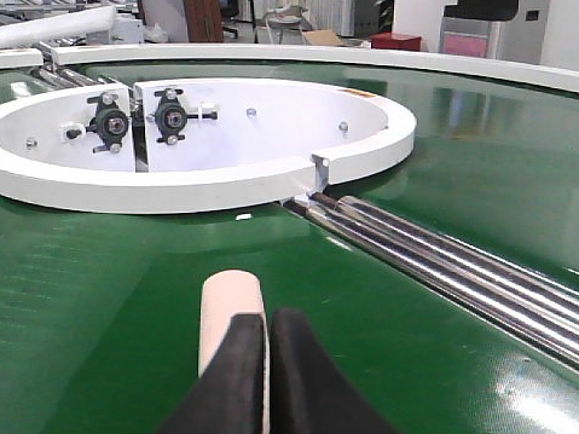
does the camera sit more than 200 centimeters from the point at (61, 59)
No.
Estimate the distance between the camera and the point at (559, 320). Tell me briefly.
About 46.0 centimeters.
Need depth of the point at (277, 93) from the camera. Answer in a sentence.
It's roughly 112.6 centimeters from the lens.
